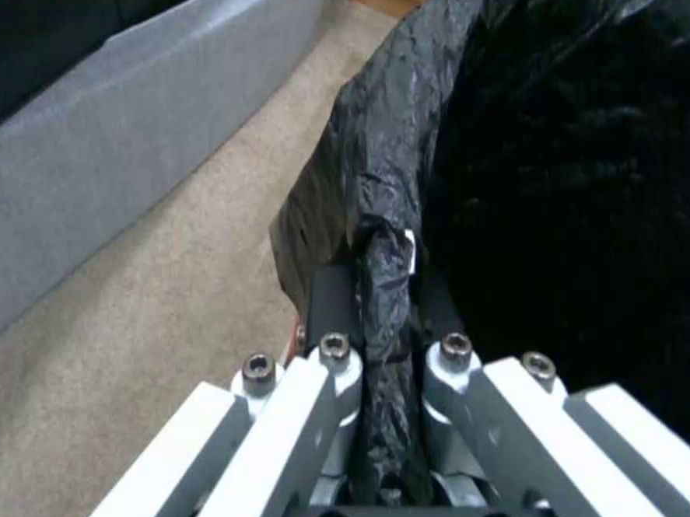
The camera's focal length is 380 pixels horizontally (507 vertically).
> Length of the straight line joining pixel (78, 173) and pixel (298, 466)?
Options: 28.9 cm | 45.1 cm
45.1 cm
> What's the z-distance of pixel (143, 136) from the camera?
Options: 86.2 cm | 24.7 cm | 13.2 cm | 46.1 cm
46.1 cm
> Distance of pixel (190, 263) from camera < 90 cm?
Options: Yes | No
Yes
